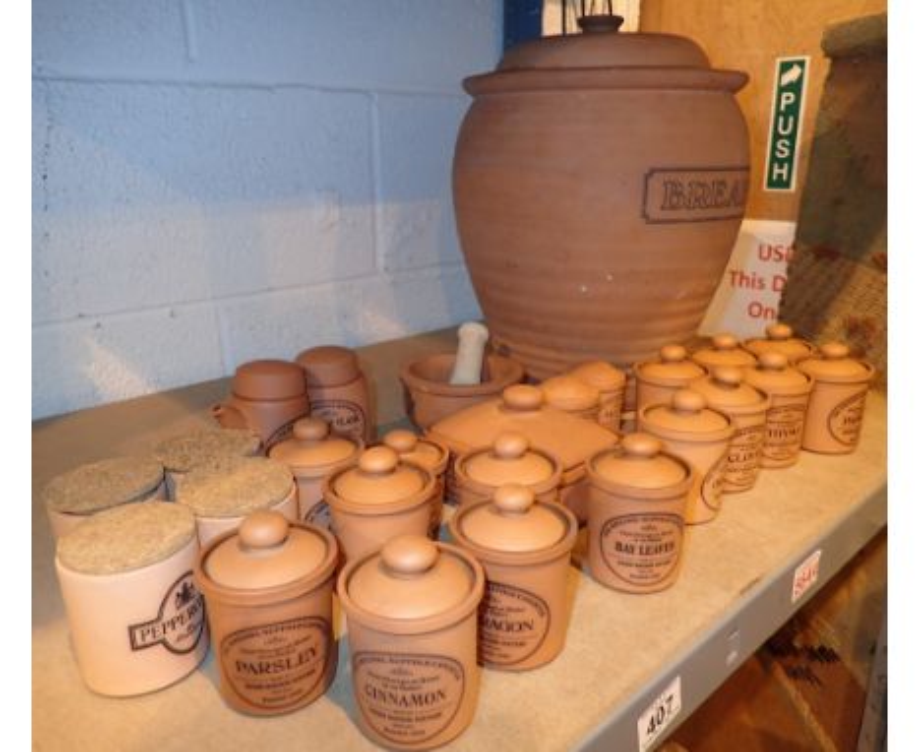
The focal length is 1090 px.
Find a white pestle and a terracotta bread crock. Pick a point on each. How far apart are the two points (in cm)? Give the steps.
White pestle: at (469, 353), depth ≈ 93.0 cm
Terracotta bread crock: at (599, 193), depth ≈ 89.9 cm
Gap in the image plane ≈ 17.0 cm
Depth gap = 93.0 - 89.9 = 3.1 cm
Distance = √(gap in the image plane² + depth gap²) = √(17.0² + 3.1²) = 17.3 cm
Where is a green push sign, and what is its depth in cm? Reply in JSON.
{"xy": [786, 123], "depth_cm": 124.1}
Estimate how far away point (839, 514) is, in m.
0.833
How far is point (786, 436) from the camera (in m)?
0.897
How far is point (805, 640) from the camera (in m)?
1.295
